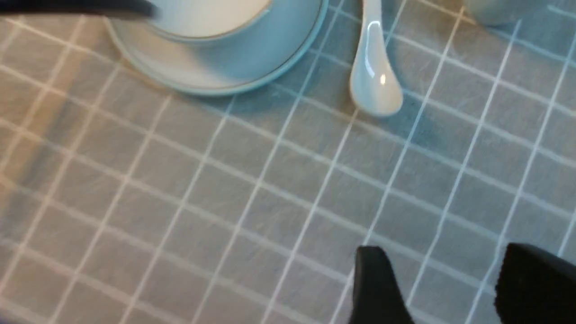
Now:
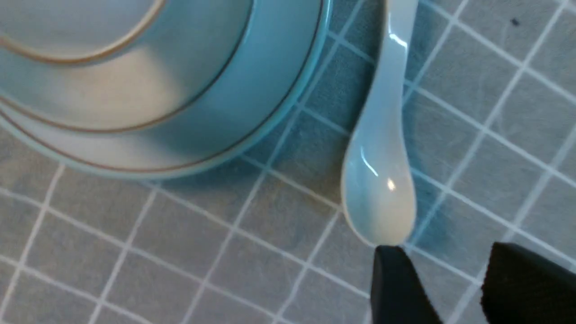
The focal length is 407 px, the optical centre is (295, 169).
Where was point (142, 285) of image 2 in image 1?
[215, 188]
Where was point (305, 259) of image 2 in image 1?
[331, 159]
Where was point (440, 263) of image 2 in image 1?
[433, 155]
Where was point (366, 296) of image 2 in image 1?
[379, 185]
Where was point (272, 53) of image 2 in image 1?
[296, 17]
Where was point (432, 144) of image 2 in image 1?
[409, 70]
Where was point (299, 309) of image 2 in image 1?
[332, 200]
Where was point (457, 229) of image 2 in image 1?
[440, 127]
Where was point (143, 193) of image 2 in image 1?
[217, 120]
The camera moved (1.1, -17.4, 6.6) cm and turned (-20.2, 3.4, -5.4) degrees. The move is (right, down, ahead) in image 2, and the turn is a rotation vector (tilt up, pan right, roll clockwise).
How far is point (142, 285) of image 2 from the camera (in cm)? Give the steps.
Match in image 1: (215, 188)
Lens distortion: small
Without the rotation = (215, 188) rotated by (20.2, -3.4, 5.4) degrees = (190, 30)
Parallax in y = 30 − 285 = -255 px
Pixels from centre = 30 − 169 = -139 px
Depth = (focal length × move down − pixels from centre × move ahead) ÷ parallax = (407 × (-17.4) − (-139) × 6.6) ÷ (-255) = (-7081.8 − (-917.4)) ÷ (-255) = -6164.4 ÷ (-255) = 24.2 cm
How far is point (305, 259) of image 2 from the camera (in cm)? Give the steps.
Match in image 1: (331, 159)
Lens distortion: small
Without the rotation = (331, 159) rotated by (20.2, -3.4, 5.4) degrees = (316, 11)
Parallax in y = 11 − 259 = -248 px
Pixels from centre = 11 − 169 = -158 px
Depth = (focal length × move down − pixels from centre × move ahead) ÷ parallax = (407 × (-17.4) − (-158) × 6.6) ÷ (-248) = (-7081.8 − (-1042.8)) ÷ (-248) = -6039 ÷ (-248) = 24.4 cm
